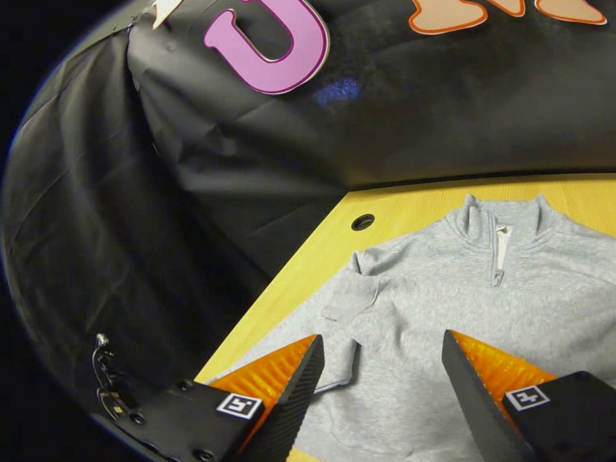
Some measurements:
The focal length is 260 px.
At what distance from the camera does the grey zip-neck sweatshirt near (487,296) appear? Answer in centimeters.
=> 23.5
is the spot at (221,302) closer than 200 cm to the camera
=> yes
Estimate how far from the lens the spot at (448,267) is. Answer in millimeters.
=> 316
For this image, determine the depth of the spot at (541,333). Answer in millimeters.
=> 141
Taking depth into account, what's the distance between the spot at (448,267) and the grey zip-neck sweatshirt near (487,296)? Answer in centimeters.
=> 8.7
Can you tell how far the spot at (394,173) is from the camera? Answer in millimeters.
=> 514
